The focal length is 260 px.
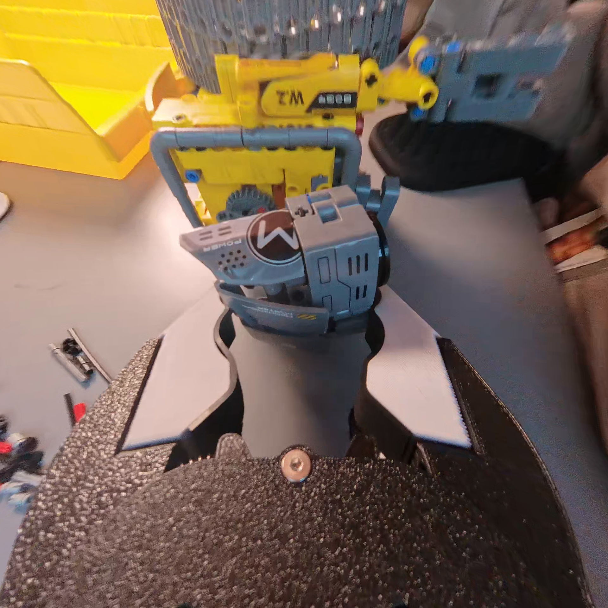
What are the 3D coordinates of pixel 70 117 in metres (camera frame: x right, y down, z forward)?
(-0.195, -0.156, 0.213)

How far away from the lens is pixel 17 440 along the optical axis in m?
0.153

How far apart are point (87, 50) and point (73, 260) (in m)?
0.336

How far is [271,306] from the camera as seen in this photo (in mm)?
94

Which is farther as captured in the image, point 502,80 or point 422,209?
point 422,209

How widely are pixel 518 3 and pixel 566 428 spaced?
31.8cm

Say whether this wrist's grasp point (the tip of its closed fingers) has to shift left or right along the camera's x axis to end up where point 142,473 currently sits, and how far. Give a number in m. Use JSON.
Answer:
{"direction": "left", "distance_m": 0.034}

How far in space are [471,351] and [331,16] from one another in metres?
0.194

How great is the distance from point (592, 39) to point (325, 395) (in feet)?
1.151

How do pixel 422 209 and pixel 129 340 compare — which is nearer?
pixel 129 340

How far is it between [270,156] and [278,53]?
35mm

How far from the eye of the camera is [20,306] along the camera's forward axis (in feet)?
0.666

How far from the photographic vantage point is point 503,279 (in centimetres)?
20.8

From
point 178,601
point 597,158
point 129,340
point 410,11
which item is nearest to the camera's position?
point 178,601

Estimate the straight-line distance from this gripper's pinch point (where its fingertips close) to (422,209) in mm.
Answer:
170

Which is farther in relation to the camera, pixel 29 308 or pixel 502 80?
pixel 29 308

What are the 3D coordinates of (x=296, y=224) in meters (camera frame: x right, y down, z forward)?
(-0.003, -0.026, 0.085)

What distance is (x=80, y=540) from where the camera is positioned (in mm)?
45

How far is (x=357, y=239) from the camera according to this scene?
0.079 metres

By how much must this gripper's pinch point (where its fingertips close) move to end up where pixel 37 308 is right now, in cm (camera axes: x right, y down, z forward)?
(-21.2, 1.8, 5.0)

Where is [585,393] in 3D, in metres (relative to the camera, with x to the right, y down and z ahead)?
(0.181, 0.057, 0.164)

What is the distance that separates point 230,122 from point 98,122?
37.2cm

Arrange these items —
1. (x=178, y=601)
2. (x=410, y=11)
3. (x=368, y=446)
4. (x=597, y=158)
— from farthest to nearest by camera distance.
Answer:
(x=597, y=158) > (x=410, y=11) > (x=368, y=446) > (x=178, y=601)

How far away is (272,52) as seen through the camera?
0.098 m

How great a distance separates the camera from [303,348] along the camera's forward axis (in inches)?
7.02

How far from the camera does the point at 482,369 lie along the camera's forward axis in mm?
173

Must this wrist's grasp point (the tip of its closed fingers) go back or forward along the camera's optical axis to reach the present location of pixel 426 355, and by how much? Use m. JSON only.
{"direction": "back", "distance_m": 0.068}
